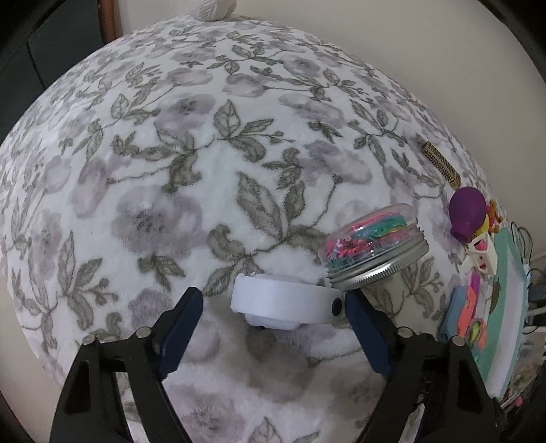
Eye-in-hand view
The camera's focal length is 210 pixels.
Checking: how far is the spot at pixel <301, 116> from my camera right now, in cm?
The depth is 19.4 cm.

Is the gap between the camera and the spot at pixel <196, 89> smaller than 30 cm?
Yes.

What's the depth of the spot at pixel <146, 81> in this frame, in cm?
It's roughly 18.3 cm from the lens.

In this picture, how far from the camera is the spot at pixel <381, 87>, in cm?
Depth: 26.5 cm.

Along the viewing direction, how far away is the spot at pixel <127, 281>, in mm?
Maybe 119 mm.

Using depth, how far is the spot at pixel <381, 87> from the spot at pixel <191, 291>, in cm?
Straight line: 40.6 cm.

